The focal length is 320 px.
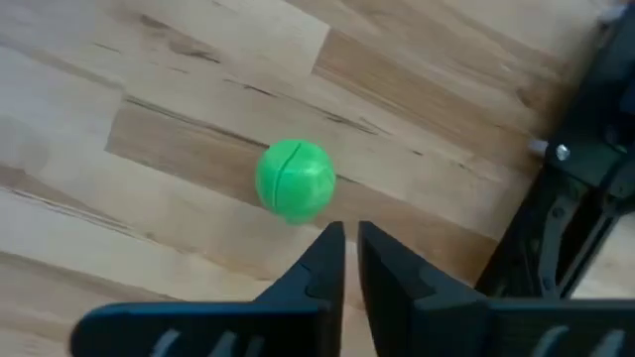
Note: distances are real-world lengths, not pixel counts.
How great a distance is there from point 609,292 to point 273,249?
1.046ft

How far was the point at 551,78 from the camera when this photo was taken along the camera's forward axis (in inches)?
9.59

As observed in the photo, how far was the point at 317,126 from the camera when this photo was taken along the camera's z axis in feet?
0.728

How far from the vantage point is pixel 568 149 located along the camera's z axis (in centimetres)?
22.6

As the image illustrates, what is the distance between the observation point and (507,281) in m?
0.250

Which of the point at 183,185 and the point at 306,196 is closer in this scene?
the point at 306,196

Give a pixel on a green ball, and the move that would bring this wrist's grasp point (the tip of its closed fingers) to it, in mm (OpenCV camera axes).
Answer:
(296, 180), offset (-24, -18, 70)

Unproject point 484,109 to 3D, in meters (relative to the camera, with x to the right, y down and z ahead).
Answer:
(0.124, -0.053, 0.240)

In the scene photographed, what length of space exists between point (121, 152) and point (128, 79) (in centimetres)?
4.6

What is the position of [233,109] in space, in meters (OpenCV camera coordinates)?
(-0.056, -0.046, 0.210)

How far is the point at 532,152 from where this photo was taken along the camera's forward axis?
256 millimetres

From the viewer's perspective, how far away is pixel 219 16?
7.71 inches

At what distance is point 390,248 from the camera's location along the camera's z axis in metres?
0.083

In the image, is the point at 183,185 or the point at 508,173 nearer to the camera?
the point at 183,185

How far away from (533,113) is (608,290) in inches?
7.68

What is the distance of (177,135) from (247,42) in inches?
2.95

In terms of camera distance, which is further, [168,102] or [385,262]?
[168,102]

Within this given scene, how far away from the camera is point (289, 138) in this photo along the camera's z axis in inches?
8.68
